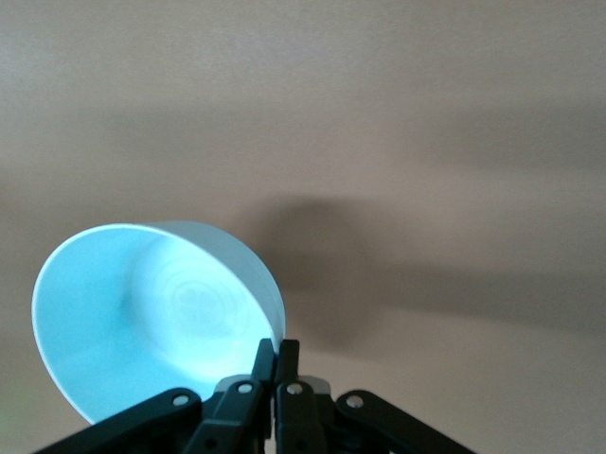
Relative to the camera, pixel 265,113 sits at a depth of 8.8 in.
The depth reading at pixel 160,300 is 7.7 in.
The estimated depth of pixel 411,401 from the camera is 10.5 in.
